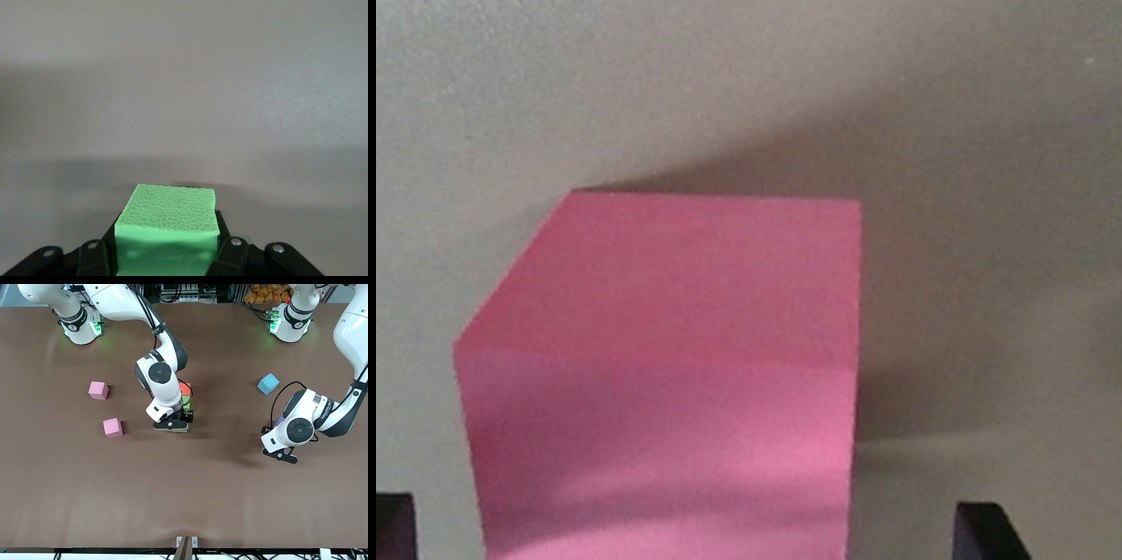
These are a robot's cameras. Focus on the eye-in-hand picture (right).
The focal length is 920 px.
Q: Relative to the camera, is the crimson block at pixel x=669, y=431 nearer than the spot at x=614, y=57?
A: Yes.
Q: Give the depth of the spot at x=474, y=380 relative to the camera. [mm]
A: Looks like 137mm.
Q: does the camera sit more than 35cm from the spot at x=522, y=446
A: No.
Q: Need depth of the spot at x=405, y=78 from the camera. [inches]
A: Somewhere near 7.0in.
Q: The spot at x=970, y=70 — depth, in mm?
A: Approximately 164mm.
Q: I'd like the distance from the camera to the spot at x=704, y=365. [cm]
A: The camera is 13.1cm from the spot at x=704, y=365.
